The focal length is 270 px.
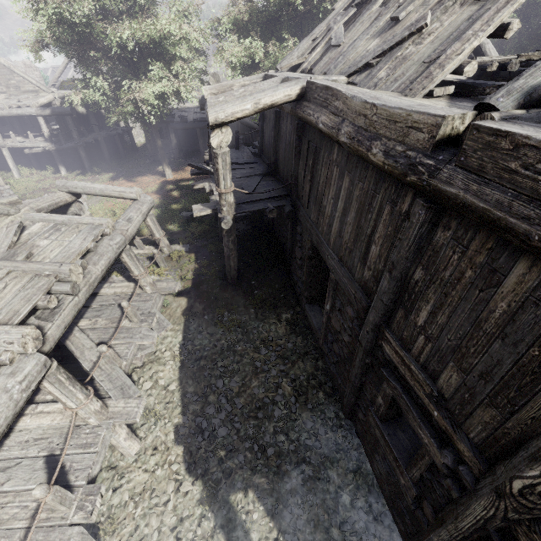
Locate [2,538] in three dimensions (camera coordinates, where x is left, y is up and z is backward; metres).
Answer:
(4.25, -4.25, -4.29)

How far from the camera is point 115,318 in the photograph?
816 centimetres

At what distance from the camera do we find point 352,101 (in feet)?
15.1

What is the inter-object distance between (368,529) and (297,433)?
2.21 meters

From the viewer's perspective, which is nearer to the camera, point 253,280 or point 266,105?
point 266,105

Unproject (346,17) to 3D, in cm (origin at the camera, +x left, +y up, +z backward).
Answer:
(-229, 767, -820)

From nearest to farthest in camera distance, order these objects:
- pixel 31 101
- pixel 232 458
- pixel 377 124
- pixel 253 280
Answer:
pixel 377 124 → pixel 232 458 → pixel 253 280 → pixel 31 101

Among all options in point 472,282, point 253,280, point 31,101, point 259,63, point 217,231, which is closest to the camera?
point 472,282

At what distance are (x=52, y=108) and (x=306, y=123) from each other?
23395mm

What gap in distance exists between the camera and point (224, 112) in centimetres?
623

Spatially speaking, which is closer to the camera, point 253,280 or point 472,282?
point 472,282

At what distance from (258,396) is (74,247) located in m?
5.99

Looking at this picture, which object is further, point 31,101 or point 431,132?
point 31,101

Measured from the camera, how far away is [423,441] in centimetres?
375

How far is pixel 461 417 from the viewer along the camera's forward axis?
3.23m

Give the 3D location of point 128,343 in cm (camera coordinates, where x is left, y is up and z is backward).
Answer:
(386, -199, -738)

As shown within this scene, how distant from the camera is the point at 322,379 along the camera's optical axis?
25.5ft

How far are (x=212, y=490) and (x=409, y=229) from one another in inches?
268

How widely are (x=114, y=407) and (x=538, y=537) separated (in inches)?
267

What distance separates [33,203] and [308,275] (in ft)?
27.0

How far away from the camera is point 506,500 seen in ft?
8.68

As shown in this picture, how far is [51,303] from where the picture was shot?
5.20 m

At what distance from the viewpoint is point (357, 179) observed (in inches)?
188
